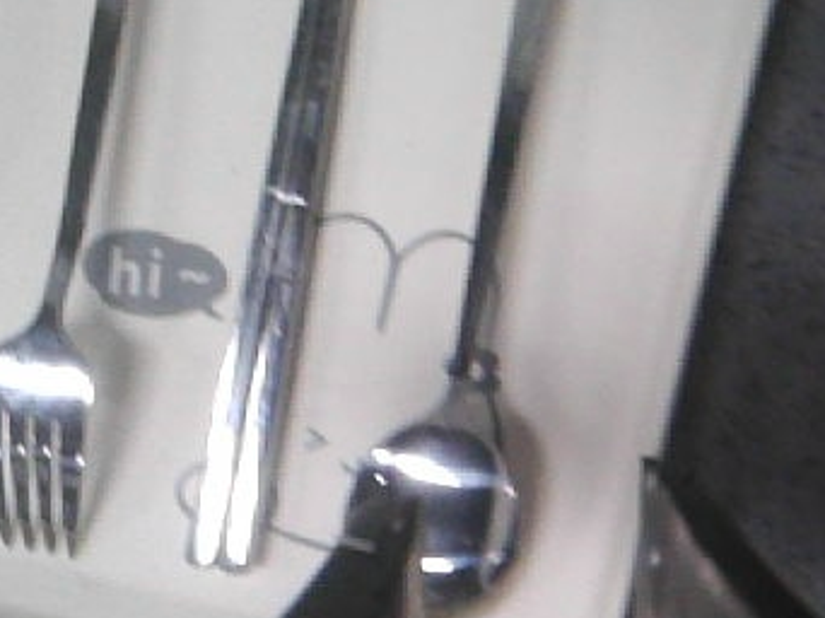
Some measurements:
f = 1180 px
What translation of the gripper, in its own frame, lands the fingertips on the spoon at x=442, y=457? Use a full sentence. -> The TCP reaches the spoon at x=442, y=457 after a tool-frame translation of 18 mm to the left, 53 mm down and 116 mm forward.
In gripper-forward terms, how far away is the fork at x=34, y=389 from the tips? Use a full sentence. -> The axial distance from the jaws to the fork at x=34, y=389 is 120 mm.
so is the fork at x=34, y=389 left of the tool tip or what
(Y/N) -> Y.
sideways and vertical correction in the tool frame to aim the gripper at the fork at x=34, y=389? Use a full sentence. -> Aligning the claw with the fork at x=34, y=389 in the end effector's frame takes 101 mm to the left and 39 mm down.
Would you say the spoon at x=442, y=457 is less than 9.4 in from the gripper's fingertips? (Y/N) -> Y.
